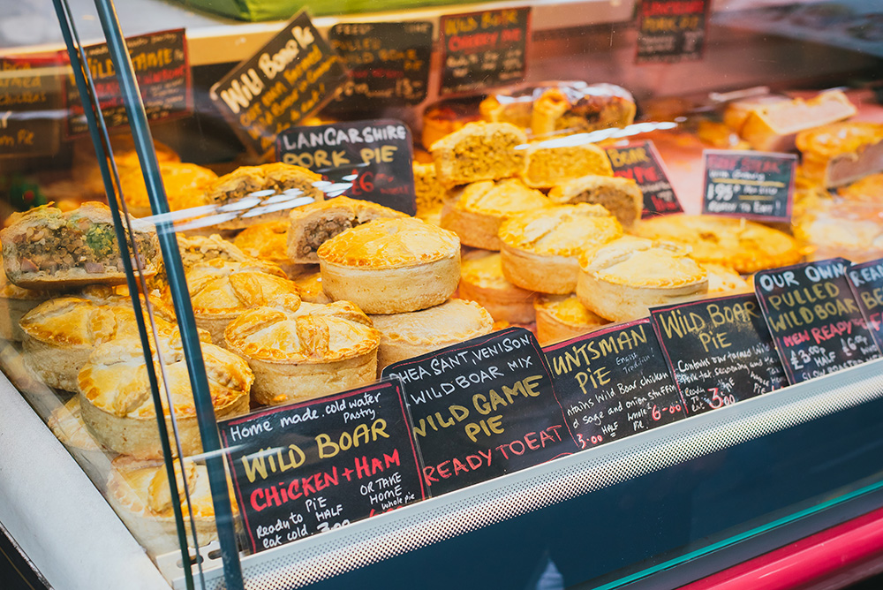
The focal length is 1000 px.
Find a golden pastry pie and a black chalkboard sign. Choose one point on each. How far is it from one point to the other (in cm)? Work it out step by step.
Golden pastry pie: at (135, 403), depth ≈ 73.0 cm
Black chalkboard sign: at (320, 463), depth ≈ 73.8 cm
Gap across the image ≈ 14.2 cm
Depth gap = 73.8 - 73.0 = 0.8 cm
Straight-line distance = √(gap across the image² + depth gap²) = √(14.2² + 0.8²) = 14.2 cm
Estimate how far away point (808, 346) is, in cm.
96.6
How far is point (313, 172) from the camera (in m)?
1.000
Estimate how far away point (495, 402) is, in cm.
81.2
